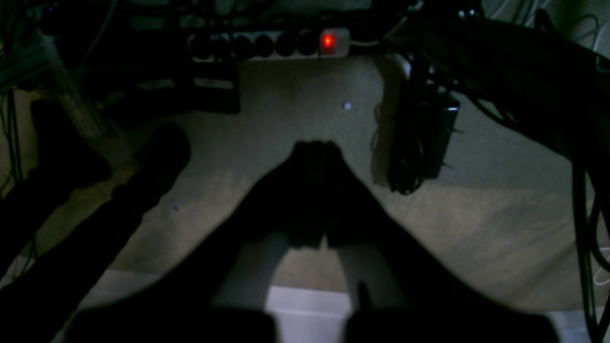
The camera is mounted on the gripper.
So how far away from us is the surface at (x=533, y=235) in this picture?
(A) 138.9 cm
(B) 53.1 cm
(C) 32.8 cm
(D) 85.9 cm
(C) 32.8 cm

